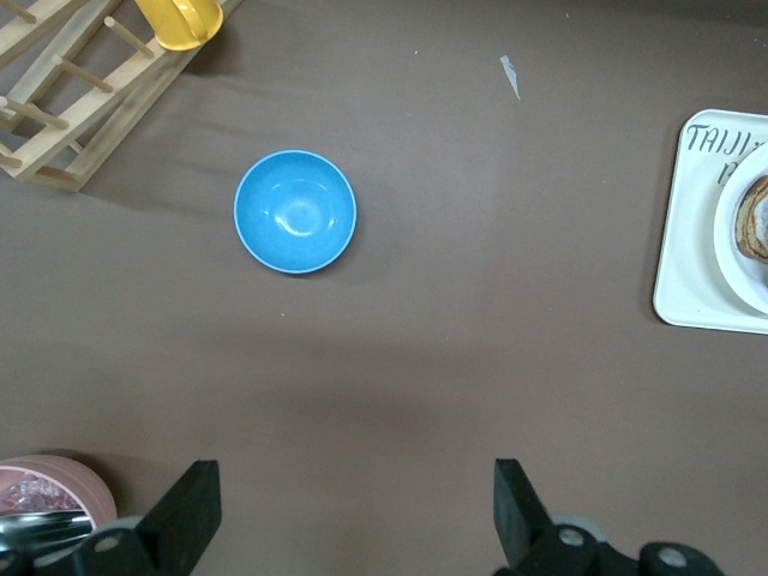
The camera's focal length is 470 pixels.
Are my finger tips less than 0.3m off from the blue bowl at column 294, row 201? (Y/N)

N

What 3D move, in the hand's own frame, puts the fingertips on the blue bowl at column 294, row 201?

left by 0.101m / up by 0.137m / forward by 0.397m

